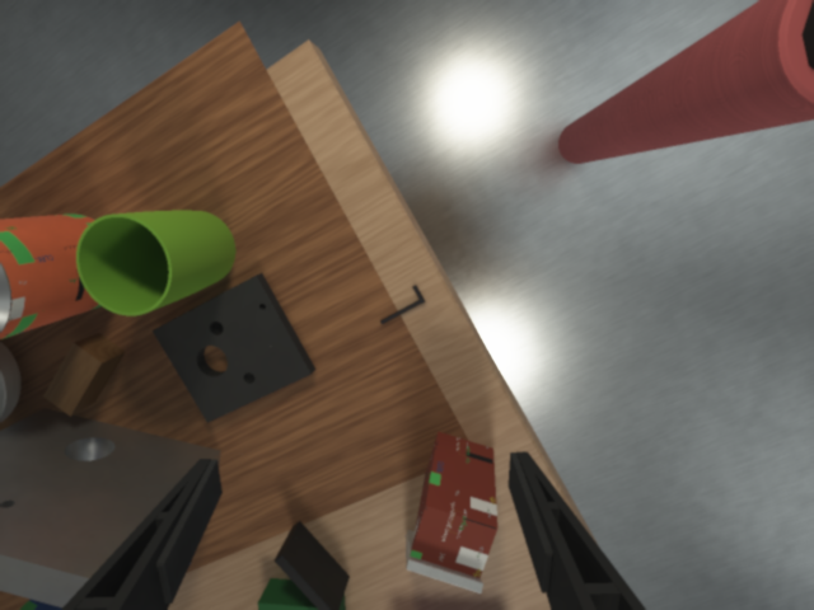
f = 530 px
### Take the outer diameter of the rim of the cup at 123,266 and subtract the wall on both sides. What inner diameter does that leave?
5.7 centimetres

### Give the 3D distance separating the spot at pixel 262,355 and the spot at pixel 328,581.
19.0 centimetres

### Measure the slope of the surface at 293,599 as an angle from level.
89°

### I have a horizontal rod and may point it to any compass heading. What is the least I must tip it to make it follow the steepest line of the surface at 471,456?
90°

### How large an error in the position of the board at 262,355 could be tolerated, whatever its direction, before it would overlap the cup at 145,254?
0.9 centimetres

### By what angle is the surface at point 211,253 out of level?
88°

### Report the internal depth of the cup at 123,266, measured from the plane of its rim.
8.4 centimetres

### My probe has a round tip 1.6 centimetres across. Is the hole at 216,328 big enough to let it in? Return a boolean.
False

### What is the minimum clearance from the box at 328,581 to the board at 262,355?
11.0 centimetres

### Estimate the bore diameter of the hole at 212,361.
2.5 centimetres

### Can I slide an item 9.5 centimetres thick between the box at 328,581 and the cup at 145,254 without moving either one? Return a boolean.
True

